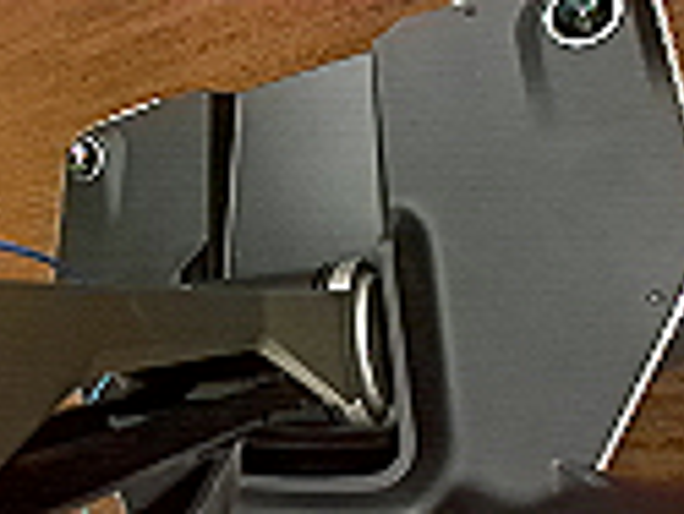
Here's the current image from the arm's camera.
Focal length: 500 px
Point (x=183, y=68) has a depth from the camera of 0.868 m.
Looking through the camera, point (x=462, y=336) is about 0.396 m away.
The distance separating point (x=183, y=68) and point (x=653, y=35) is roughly 0.727 m.
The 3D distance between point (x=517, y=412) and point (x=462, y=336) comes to 0.069 m.
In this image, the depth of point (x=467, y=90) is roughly 0.434 m.
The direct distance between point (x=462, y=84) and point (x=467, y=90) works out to 0.008 m.
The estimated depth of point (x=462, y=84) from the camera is 0.437 m.
